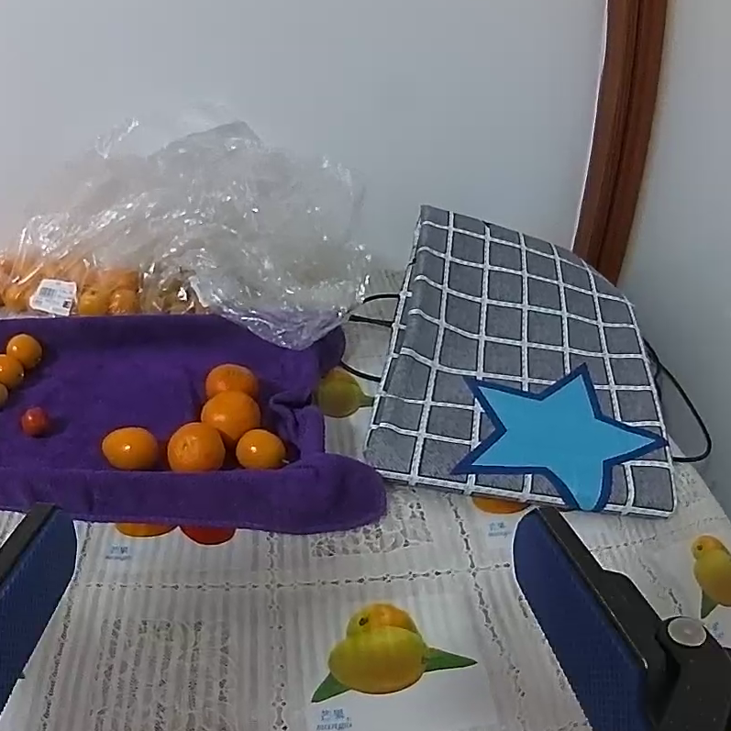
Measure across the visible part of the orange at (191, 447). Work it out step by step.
True size ≈ 3.8 cm
Edge pixels: (168, 447), (224, 447)
Apparent size = 224 − 168 = 56 px
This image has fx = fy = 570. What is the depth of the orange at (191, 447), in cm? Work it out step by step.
Depth = focal length × true size ÷ apparent size = 570 × 3.8 ÷ 56 = 38.7 cm
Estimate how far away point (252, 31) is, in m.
0.533
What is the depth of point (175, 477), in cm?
34.3
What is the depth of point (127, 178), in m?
0.589
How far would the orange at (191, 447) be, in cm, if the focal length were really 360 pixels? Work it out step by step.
Depth = focal length × true size ÷ apparent size = 360 × 3.8 ÷ 56 = 24.4 cm
